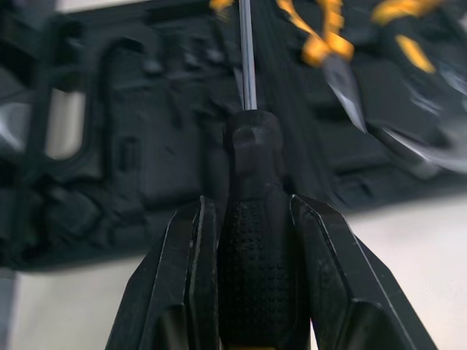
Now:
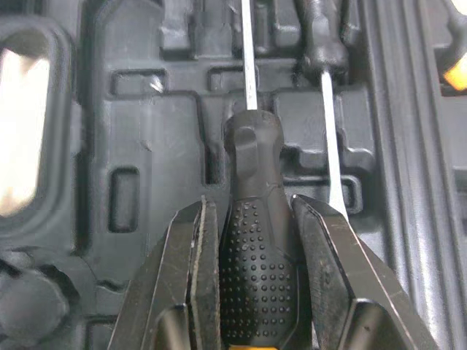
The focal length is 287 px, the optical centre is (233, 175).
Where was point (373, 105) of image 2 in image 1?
[268, 79]
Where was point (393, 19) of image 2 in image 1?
[272, 37]
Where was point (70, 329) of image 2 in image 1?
[100, 230]
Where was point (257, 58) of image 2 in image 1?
[202, 71]
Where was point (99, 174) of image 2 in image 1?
[113, 143]
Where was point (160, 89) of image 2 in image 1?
[147, 96]
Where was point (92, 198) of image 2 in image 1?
[110, 155]
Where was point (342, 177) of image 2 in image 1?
hidden
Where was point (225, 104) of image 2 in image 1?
[186, 94]
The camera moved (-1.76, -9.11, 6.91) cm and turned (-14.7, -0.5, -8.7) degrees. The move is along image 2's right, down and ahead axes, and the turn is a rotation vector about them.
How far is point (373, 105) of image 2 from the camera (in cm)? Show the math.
In image 1: (268, 79)
Lens distortion: small
Corrected for the turn = (268, 79) rotated by (14.7, 0.5, 8.7) degrees = (297, -5)
Parallax in y = -5 - 105 = -110 px
Pixels from centre = -5 - 175 = -180 px
Depth = (focal length * move down - pixels from centre * move ahead) / parallax = (287 * (-9.11) - (-180) * 6.91) / (-110) = (-2614.57 - (-1243.8)) / (-110) = -1370.77 / (-110) = 12.5 cm
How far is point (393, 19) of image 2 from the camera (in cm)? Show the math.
In image 1: (272, 37)
Lens distortion: small
Corrected for the turn = (272, 37) rotated by (14.7, 0.5, 8.7) degrees = (312, -59)
Parallax in x = 312 - 393 = -81 px
Pixels from centre = 312 - 233 = 79 px
Depth = (focal length * move right - pixels from centre * move ahead) / parallax = (287 * (-1.76) - 79 * 6.91) / (-81) = (-505.12 - 545.89) / (-81) = -1051.01 / (-81) = 13.0 cm
